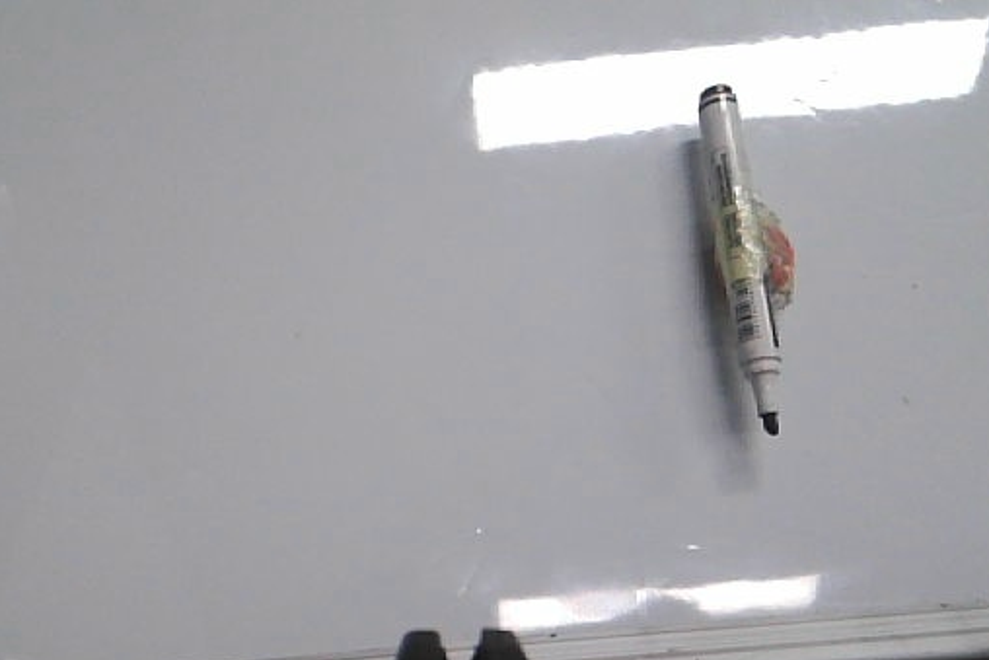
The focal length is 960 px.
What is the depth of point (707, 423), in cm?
35.3
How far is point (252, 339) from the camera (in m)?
0.360
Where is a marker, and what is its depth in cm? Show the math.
Location: (732, 203)
Edges: (708, 89), (778, 432)
Span in the image = sqrt((778 - 708)^2 + (432 - 89)^2) = 350 px
Actual span: about 13.4 cm
Distance from the camera = focal length * actual span / span in the image = 960 * 13.4 / 350 = 36.8 cm
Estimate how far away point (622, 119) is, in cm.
38.6
